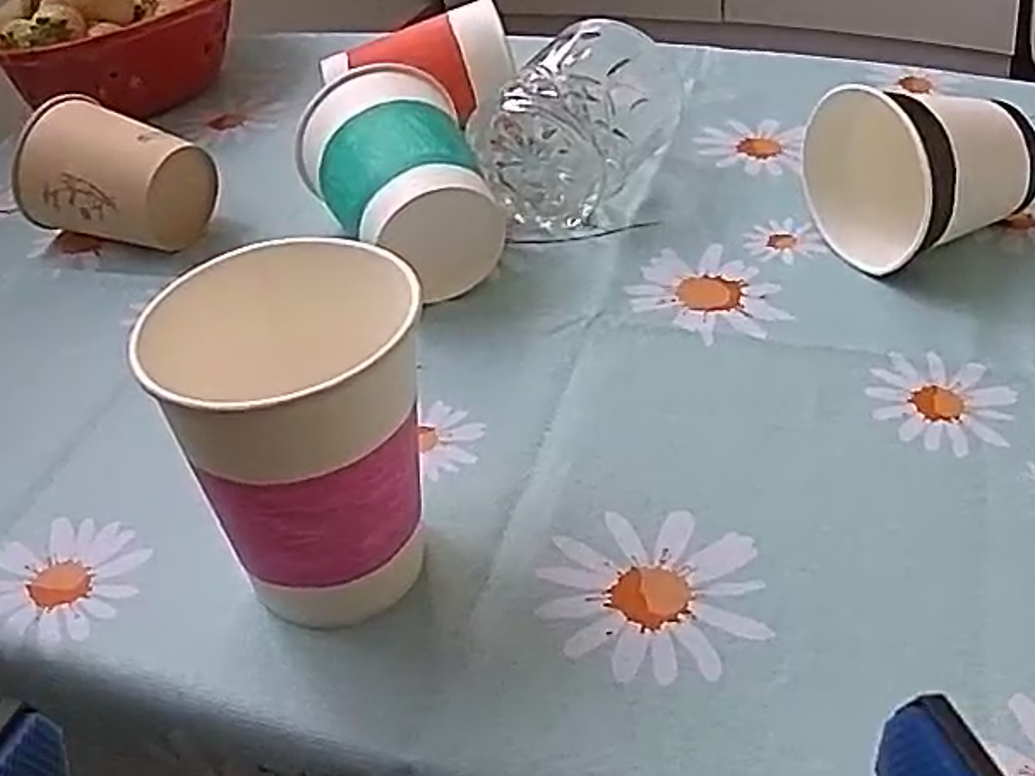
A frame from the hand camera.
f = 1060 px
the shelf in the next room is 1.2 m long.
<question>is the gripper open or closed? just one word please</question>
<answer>open</answer>
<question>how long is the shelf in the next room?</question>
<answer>the shelf is 1.2 m long.</answer>
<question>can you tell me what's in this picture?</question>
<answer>several paper cups and a clear glass sit on a table with a pale blue-green flowery tablecloth, with a red bowl in the back corner.</answer>
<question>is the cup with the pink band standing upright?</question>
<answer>yes, it's upright</answer>
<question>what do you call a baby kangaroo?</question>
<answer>a joey</answer>
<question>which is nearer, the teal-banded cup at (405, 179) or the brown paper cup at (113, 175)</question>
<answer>the teal-banded cup</answer>
